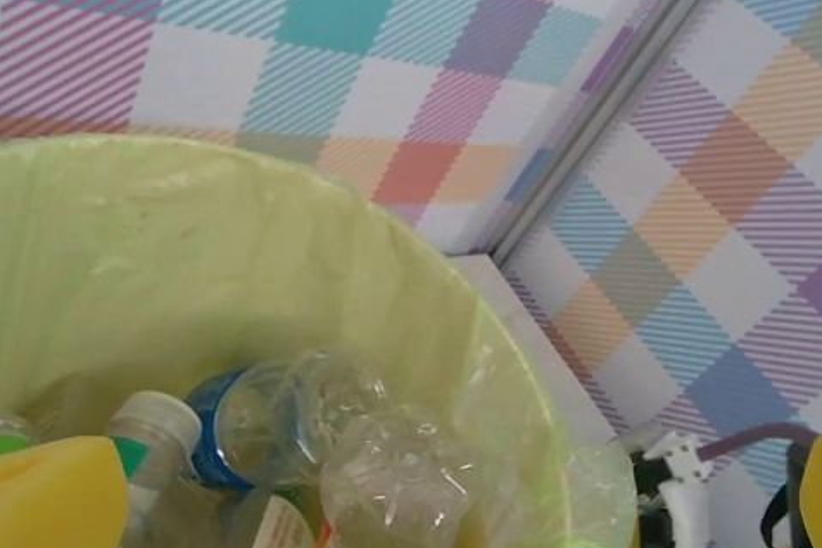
Direction to move the gripper sideways, toward the white cap at (154, 408): left.
Looking at the image, the bin at (94, 267) is positioned relative to the white cap at (154, 408) in this vertical direction: up.
In the image, the sideways direction toward the bin at (94, 267) for the gripper is left.
